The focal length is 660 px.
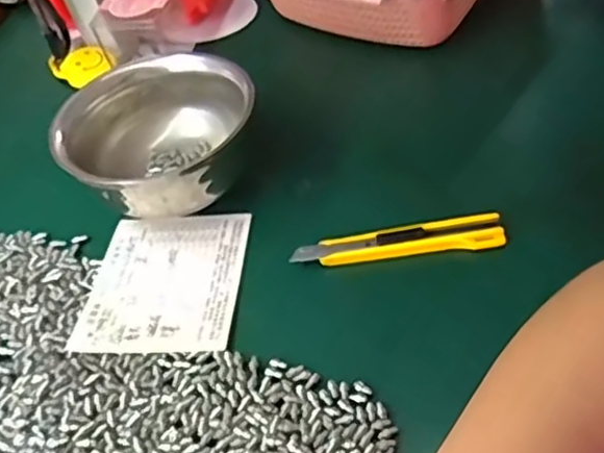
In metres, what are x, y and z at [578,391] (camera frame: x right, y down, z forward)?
(0.106, 0.063, 0.241)

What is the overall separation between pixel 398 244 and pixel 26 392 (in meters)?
0.222

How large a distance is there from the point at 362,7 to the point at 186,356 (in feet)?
0.959

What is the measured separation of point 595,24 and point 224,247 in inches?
14.63

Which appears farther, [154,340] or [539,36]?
[539,36]

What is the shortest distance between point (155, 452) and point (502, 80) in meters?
0.451

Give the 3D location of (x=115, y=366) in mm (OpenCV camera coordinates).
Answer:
(-103, 79, 388)

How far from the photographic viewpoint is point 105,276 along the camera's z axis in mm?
435

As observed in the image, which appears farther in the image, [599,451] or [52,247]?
[52,247]

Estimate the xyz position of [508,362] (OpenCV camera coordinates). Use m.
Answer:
(0.084, 0.056, 0.260)

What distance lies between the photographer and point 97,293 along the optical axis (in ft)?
1.401

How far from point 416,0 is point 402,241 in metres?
0.200

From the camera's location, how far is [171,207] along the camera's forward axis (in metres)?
0.436

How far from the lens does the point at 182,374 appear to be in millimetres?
376

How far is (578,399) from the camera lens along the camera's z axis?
239mm

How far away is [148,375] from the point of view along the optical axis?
37.8 centimetres

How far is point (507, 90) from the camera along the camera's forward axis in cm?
61.0

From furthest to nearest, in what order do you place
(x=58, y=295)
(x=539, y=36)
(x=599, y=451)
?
(x=539, y=36) > (x=58, y=295) > (x=599, y=451)

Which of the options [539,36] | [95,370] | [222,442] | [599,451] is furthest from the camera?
[539,36]

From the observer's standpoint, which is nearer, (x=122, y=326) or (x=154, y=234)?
(x=122, y=326)

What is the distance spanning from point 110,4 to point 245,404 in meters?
0.359

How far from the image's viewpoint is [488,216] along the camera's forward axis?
0.399 metres

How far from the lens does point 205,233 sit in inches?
17.60
